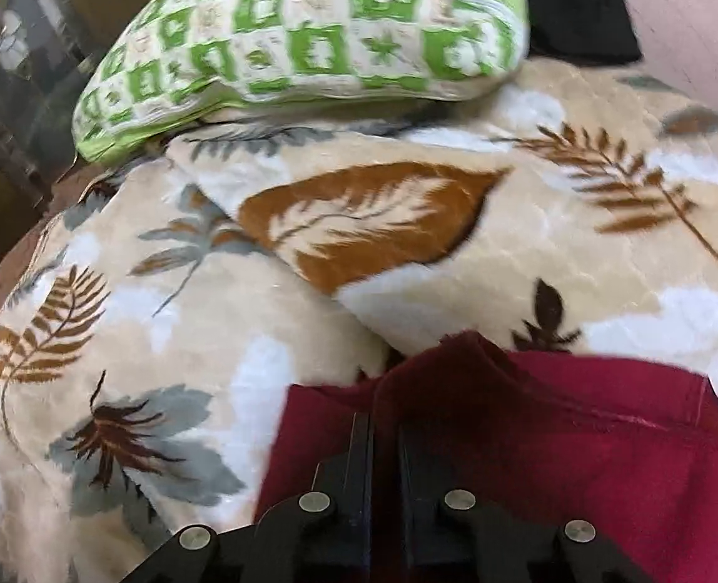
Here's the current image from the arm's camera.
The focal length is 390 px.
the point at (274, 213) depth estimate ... 9.2 in
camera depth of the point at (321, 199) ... 9.3 in
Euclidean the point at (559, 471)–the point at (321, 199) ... 7.7 in
